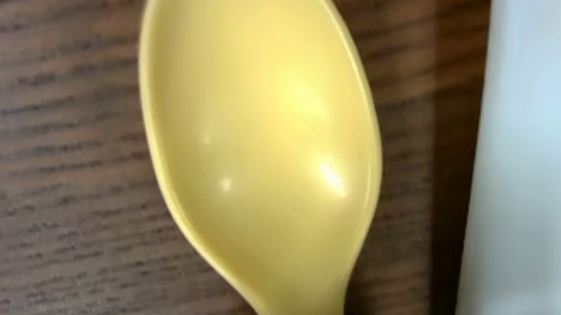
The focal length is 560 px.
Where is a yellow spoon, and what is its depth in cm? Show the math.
Pixel: (257, 101)
Endpoints: (182, 230), (379, 185)
Size in pixels = sqrt((379 - 182)**2 + (230 - 185)**2) = 202 px
Physical size ~ 3.1 cm
Distance = focal length * physical size / size in pixels = 560 * 3.1 / 202 = 8.6 cm
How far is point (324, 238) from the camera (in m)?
0.09
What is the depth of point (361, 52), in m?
0.08
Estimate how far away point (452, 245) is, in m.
0.10
